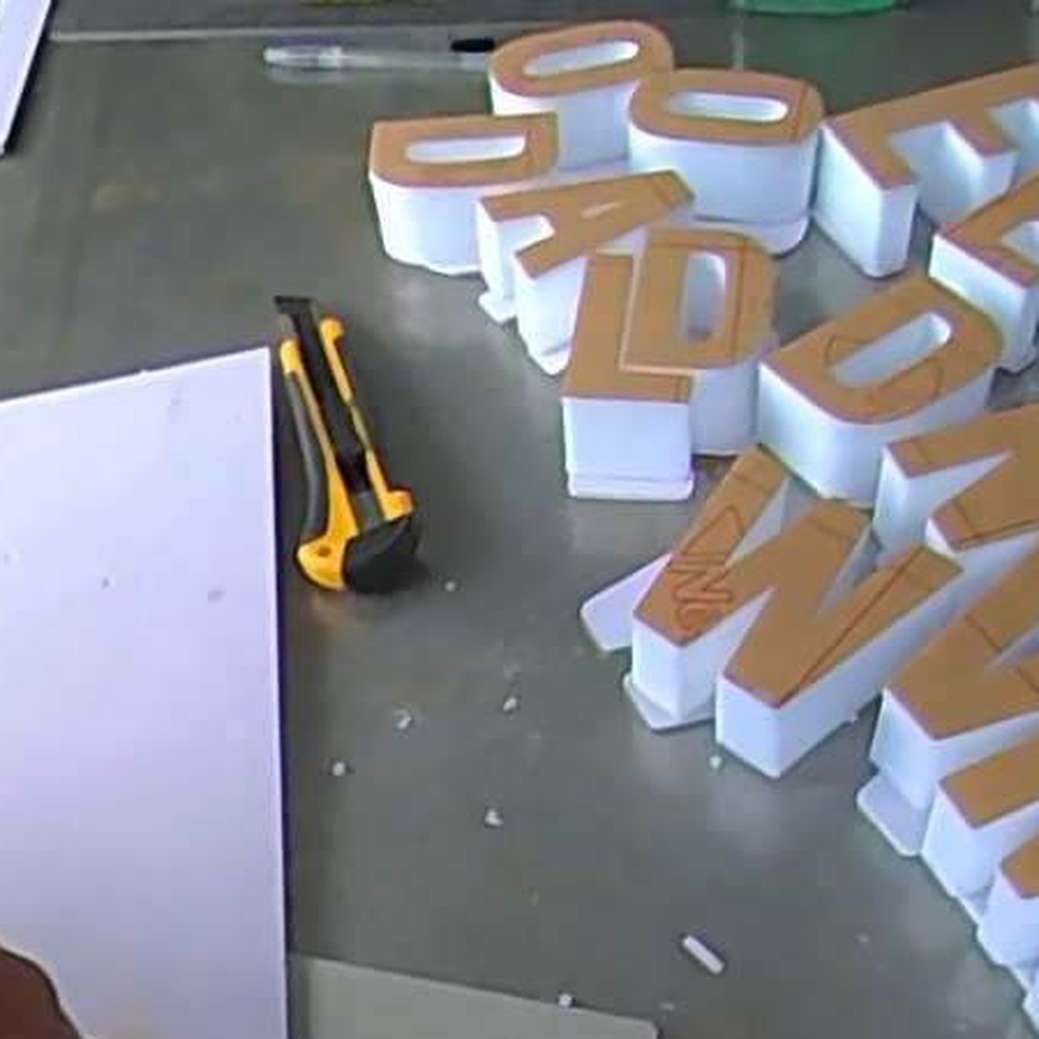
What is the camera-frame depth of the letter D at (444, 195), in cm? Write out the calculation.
Opposite edges: (366, 165), (556, 165)
Actual span parallel to the image plane ≈ 8.4 cm
Apparent span = 556 − 366 = 190 px
Focal length ≈ 1420 px
Depth = focal length × actual span ÷ apparent span = 1420 × 8.4 ÷ 190 = 62.8 cm
